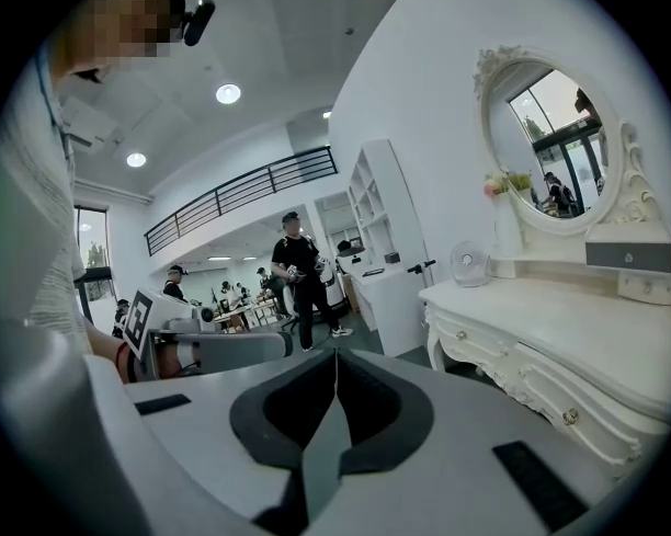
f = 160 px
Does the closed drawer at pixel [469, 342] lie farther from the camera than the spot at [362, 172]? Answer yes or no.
no

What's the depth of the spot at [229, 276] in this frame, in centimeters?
456.6 cm

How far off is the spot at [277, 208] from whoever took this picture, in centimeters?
360.3 cm

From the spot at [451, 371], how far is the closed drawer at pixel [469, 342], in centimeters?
77.8 cm

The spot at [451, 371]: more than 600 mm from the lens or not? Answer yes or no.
yes

